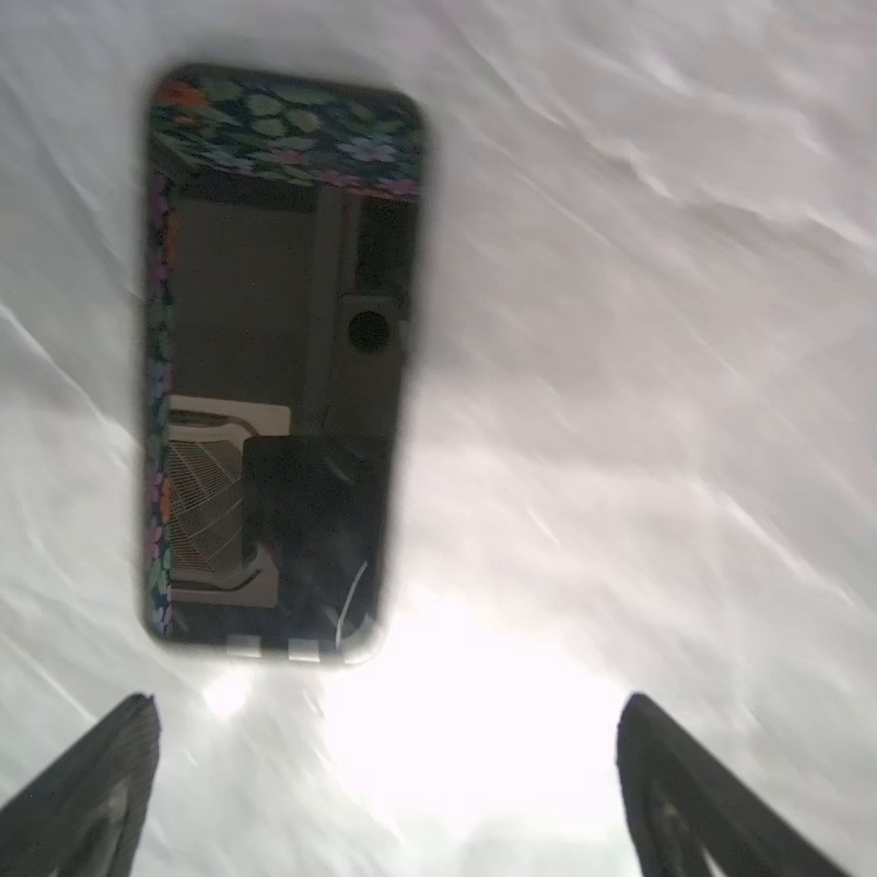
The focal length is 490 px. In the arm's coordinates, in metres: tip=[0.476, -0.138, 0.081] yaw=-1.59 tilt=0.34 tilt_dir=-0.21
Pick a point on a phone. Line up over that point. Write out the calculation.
Phone: at (278, 341)
Spot straight below the gripper: (373, 581)
Gap right in the picture ~ -0.027 m
Gap up in the picture ~ 0.071 m
Picture right, in the arm's axes = (cos(yaw), sin(yaw)) = (cos(-1.59), sin(-1.59)) = (-0.019, -1.000)
Picture up, in the arm's axes = (-sin(yaw), cos(yaw)) = (1.000, -0.019)
Move = gap right * picture right + gap up * picture up = -0.027 * (-0.019, -1.000) + 0.071 * (1.000, -0.019) = (0.072, 0.026) m
Goal = tip + move = (0.476, -0.138) + (0.072, 0.026) = (0.548, -0.112) m
Distance to move = sqrt(0.072**2 + 0.026**2) = 0.077 m
Lined up before the move (within 0.02 m)? 0.077 >= 0.02, so no
